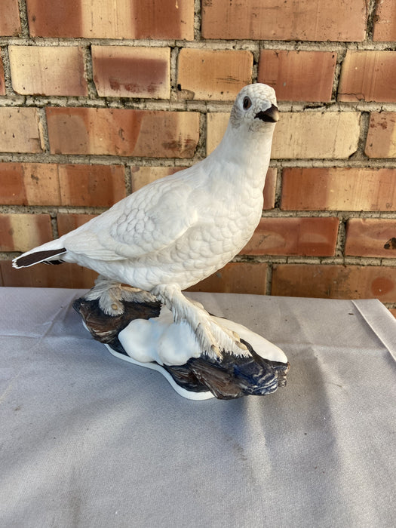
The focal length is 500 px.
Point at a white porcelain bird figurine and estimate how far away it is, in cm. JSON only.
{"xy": [180, 225], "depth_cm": 53.0}
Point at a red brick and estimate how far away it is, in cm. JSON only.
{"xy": [123, 131], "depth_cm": 73.1}
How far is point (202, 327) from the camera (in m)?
0.534
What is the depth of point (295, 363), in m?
0.609
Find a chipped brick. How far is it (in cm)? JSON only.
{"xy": [47, 70], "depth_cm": 70.9}
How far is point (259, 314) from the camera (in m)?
0.728
